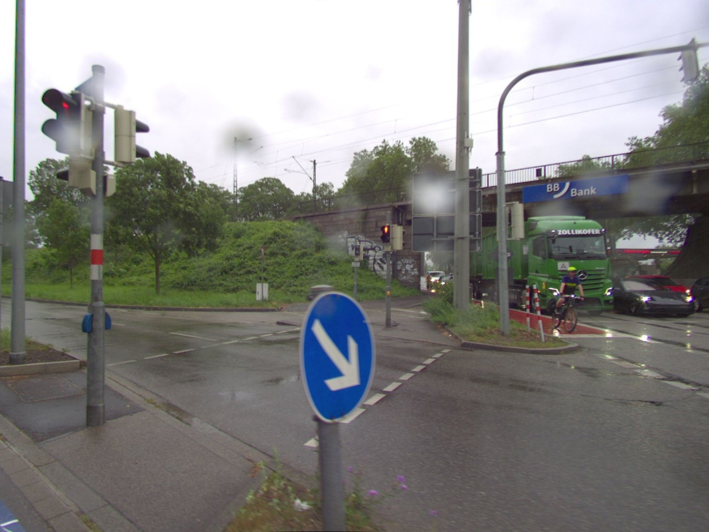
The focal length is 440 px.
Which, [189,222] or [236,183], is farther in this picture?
[236,183]

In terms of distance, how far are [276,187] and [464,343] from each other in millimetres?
71070

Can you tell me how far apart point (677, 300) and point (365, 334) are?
11.8 meters

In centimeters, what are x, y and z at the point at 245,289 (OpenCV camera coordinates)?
(-675, 142, 2694)

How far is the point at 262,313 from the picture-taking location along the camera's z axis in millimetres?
20442

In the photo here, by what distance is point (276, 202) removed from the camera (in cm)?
7381

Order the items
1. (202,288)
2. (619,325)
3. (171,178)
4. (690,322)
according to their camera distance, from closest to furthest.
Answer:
(619,325) < (690,322) < (171,178) < (202,288)

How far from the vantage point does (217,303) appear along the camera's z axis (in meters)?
21.3

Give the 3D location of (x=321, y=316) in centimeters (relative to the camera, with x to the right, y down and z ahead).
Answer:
(-145, 209, 1880)

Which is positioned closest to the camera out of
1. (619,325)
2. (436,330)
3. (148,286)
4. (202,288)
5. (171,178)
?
(436,330)

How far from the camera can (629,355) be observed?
29.0 feet

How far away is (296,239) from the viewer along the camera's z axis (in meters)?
33.0

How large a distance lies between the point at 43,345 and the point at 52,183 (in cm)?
4953

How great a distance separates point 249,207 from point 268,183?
6534 mm

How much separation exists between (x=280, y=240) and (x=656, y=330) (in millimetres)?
24877

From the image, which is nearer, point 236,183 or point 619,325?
point 619,325

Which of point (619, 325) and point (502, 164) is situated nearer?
point (502, 164)

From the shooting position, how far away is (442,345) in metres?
10.4

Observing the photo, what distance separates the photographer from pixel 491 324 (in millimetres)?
11816

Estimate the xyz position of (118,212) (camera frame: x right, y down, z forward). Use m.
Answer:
(-14.87, -3.26, 26.80)

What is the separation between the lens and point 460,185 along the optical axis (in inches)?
549

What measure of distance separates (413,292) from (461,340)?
1906 cm

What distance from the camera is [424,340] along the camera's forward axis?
1098cm
